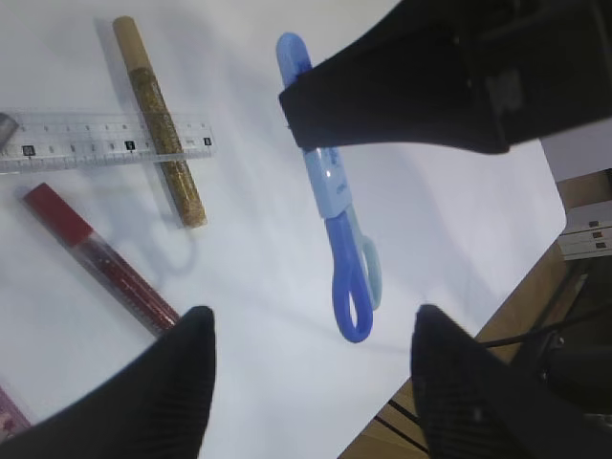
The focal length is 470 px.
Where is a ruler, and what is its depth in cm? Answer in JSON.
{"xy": [50, 141], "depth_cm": 23.4}
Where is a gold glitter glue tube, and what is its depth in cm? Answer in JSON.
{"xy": [145, 85], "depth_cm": 27.6}
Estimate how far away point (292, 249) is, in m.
0.34
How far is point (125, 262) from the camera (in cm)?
24.5
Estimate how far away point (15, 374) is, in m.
0.21
